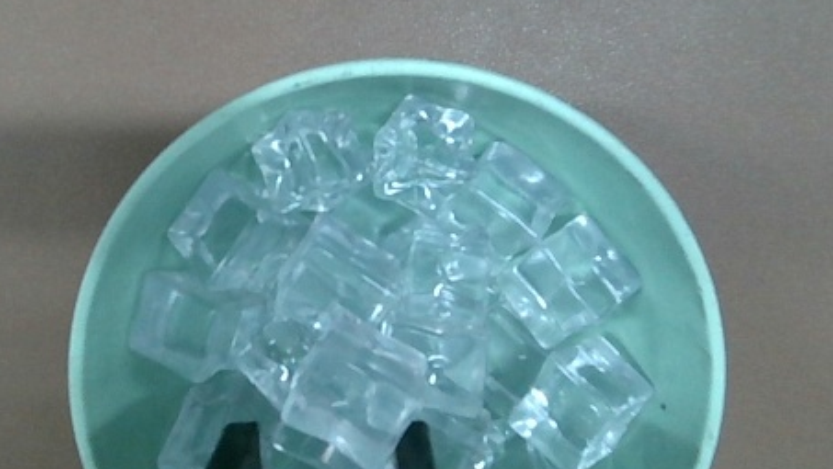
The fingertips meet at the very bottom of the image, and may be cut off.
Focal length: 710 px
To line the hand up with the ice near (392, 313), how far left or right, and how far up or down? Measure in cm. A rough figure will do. right 2, up 3
